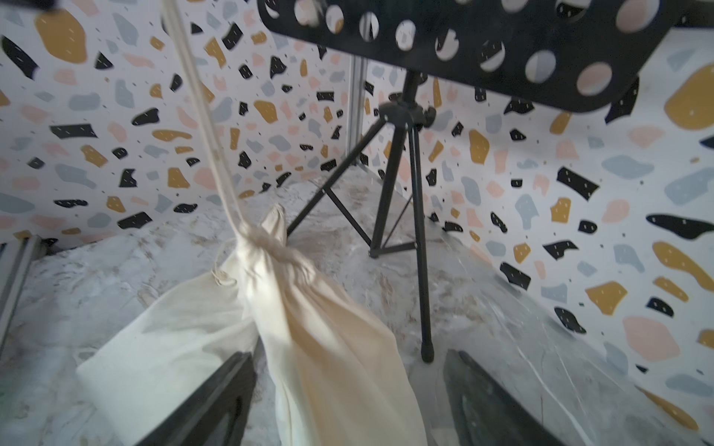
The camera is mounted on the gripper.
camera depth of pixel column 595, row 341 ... 41 centimeters.
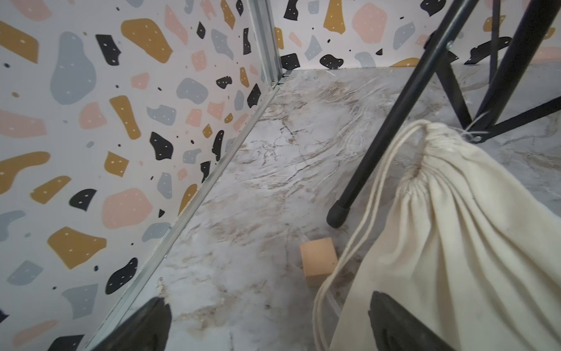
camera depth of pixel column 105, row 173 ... 25 centimeters.
